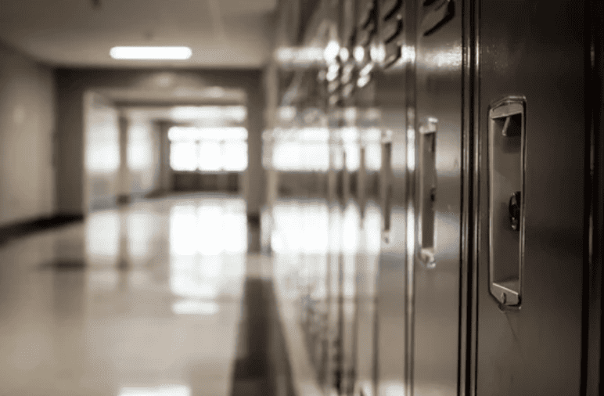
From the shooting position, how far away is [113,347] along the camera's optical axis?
3.78m

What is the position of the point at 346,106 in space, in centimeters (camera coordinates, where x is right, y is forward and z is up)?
(16, 207, 33)

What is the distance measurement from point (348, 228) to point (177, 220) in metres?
11.5

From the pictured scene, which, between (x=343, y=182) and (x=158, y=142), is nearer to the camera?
(x=343, y=182)

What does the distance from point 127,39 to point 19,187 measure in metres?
3.90

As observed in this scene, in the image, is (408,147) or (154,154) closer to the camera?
(408,147)

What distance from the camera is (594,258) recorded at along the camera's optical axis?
472 millimetres

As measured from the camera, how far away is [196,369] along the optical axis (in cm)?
338

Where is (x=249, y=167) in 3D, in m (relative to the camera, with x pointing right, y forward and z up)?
(-1.22, 13.34, 0.73)

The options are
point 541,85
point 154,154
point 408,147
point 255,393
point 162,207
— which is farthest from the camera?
point 154,154

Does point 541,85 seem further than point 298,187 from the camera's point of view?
No

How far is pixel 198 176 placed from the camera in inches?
1166

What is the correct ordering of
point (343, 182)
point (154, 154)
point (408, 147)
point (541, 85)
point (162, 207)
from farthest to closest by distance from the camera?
point (154, 154) → point (162, 207) → point (343, 182) → point (408, 147) → point (541, 85)

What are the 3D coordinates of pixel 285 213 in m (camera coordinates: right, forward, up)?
(-0.15, 5.30, -0.14)

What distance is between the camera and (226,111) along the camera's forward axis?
810 inches

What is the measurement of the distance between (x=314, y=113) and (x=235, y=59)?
9.37m

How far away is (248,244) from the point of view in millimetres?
8781

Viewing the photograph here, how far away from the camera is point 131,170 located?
20.8 meters

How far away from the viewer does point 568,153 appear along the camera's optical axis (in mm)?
513

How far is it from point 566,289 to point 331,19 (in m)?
2.23

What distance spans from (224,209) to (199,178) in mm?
13439

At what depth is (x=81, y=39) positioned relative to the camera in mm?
10172

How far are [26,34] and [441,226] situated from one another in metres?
10.6
